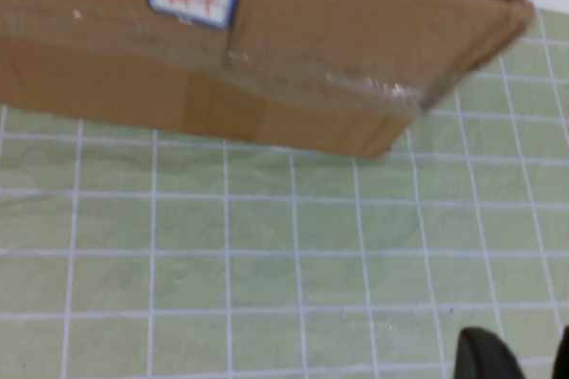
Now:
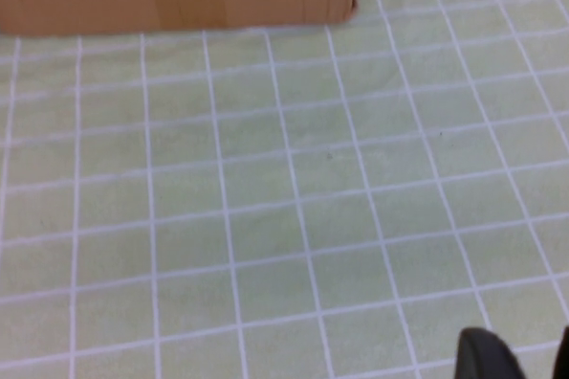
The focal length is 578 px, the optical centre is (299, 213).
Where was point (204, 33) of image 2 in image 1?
[224, 142]
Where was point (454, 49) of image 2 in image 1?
[474, 210]
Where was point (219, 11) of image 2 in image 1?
[249, 129]
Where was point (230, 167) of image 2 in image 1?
[239, 321]
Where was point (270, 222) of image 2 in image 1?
out of view
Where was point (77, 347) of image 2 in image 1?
out of view
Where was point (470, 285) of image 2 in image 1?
out of view
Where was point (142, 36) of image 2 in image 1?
[154, 134]
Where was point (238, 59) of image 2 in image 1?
[259, 183]
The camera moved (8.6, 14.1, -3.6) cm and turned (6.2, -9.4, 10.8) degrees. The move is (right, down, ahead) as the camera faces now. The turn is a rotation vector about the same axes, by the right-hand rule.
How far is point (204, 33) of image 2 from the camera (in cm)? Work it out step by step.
Same point in image 1: (224, 142)
Lens distortion: small
With the camera's turn undone = (224, 142) rotated by (-6.2, 9.4, -10.8) degrees = (313, 211)
Shift in y = 211 - 33 = 178 px
Pixels from centre = 211 - 213 = -2 px
Depth = (focal length · move down - pixels from centre · move ahead) / shift = (578 · 14.1 - (-2) · (-3.6)) / 178 = (8149.8 - 7.2) / 178 = 8142.6 / 178 = 45.7 cm
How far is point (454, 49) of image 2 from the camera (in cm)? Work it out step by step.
Same point in image 1: (474, 210)
Lens distortion: small
With the camera's turn undone = (474, 210) rotated by (-6.2, 9.4, -10.8) degrees = (586, 230)
Shift in y = 230 - 49 = 181 px
Pixels from centre = 230 - 213 = 17 px
Depth = (focal length · move down - pixels from centre · move ahead) / shift = (578 · 14.1 - 17 · (-3.6)) / 181 = (8149.8 - (-61.2)) / 181 = 8211 / 181 = 45.4 cm
